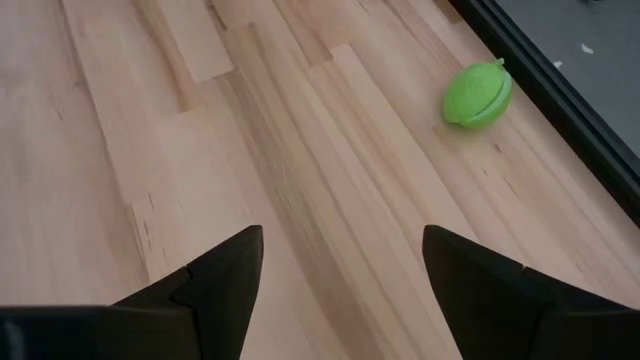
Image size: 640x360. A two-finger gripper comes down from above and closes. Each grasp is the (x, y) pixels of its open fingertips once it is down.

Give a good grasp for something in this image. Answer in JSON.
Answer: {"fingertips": [[427, 90], [511, 107]]}

